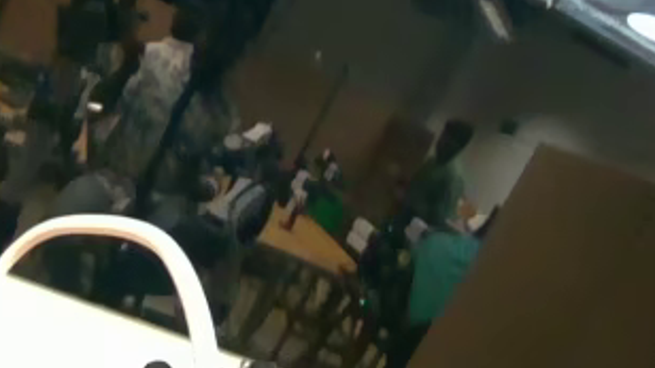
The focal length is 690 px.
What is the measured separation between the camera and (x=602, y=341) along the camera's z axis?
85.6 cm

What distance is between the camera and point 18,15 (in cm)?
58.9

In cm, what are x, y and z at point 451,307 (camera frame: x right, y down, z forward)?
(12.9, 13.3, 78.6)

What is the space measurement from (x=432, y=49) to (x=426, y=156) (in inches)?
4.25

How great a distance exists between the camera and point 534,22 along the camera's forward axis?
0.734 meters

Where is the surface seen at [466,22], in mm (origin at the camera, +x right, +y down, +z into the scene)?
(134, -161, 713)

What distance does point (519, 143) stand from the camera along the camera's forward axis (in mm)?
762

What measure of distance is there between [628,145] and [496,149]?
0.153m

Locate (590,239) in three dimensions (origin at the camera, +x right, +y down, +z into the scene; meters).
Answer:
(0.281, 0.059, 0.816)

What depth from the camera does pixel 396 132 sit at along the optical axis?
719 mm

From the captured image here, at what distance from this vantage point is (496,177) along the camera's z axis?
764 millimetres

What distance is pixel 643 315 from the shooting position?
86.4 centimetres

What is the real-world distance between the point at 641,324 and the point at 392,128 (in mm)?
392

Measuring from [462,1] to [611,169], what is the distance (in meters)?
0.255

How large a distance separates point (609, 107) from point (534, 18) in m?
0.132

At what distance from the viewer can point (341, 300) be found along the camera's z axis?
29.36 inches

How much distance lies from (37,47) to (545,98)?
1.686 feet

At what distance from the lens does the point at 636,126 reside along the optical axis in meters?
0.798
